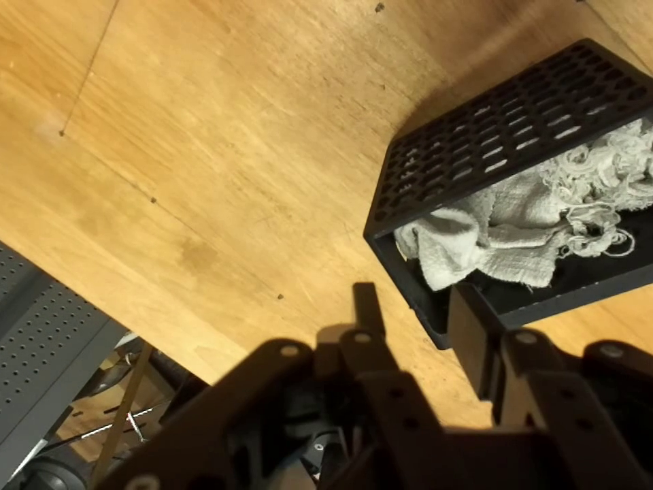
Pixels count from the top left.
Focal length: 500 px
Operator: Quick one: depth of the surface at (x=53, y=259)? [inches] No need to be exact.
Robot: 19 inches, roughly.
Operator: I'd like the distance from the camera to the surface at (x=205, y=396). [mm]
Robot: I'd say 103 millimetres.
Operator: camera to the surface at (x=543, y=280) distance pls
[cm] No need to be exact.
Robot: Somewhere near 24 centimetres.
